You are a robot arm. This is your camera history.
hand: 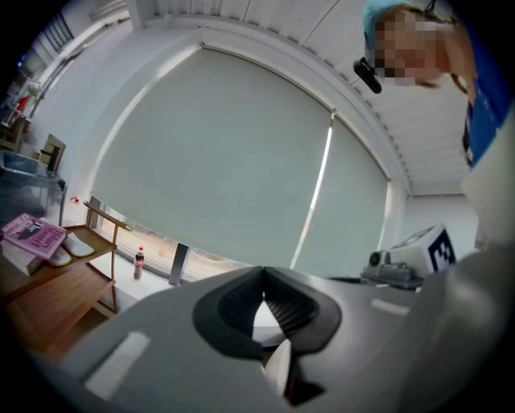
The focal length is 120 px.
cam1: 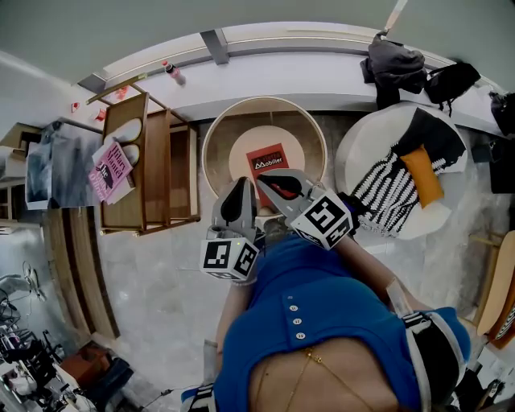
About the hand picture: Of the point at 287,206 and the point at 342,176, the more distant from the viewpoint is the point at 342,176.
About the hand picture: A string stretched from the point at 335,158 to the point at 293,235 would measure 0.92 meters.
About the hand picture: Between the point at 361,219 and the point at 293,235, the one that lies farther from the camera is the point at 361,219.
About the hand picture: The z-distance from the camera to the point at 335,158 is 1.10 meters.
